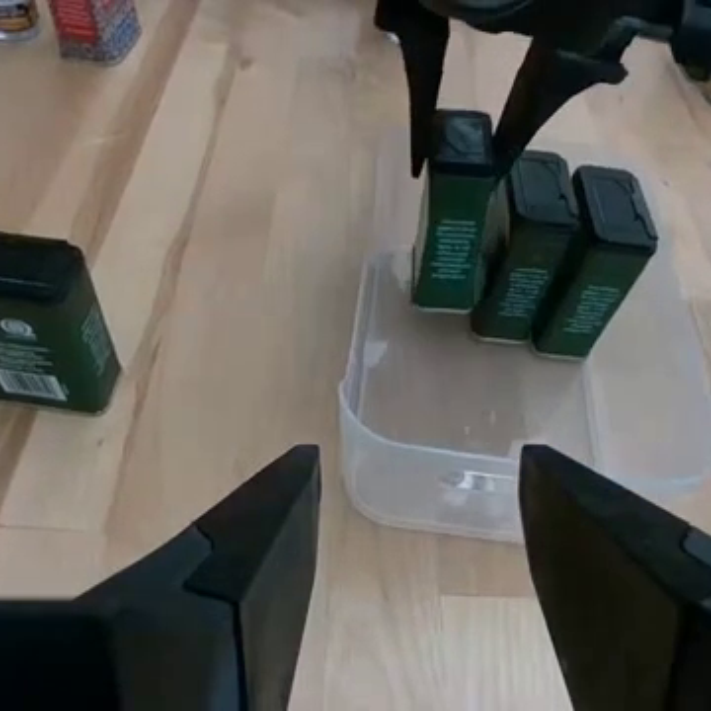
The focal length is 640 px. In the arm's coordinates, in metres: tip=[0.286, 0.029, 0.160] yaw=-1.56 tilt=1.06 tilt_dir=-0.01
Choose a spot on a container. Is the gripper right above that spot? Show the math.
Container: at (449, 397)
Spot straight below the gripper: (366, 693)
Gap right in the picture ≈ 0.042 m
Gap up in the picture ≈ 0.138 m
Picture right, in the arm's axes = (cos(yaw), sin(yaw)) = (cos(-1.56), sin(-1.56)) = (0.011, -1.000)
Picture up, in the arm's axes = (-sin(yaw), cos(yaw)) = (1.000, 0.011)
Move = gap right × picture right + gap up × picture up = 0.042 × (0.011, -1.000) + 0.138 × (1.000, 0.011) = (0.138, -0.040) m
New position = tip + move = (0.286, 0.029) + (0.138, -0.040) = (0.424, -0.011) m
Distance to move = √(0.138² + (-0.040)²) = 0.144 m
Lined up (within 0.02 m)? 0.144 ≥ 0.02, so no
